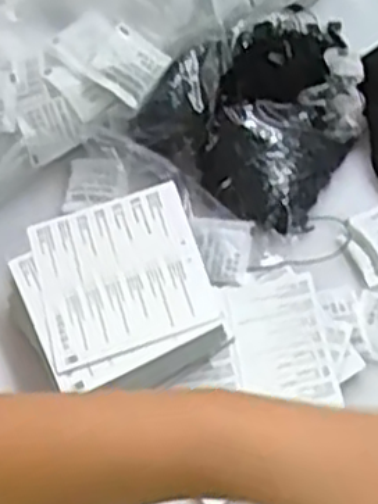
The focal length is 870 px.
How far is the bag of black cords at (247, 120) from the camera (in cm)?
55.2
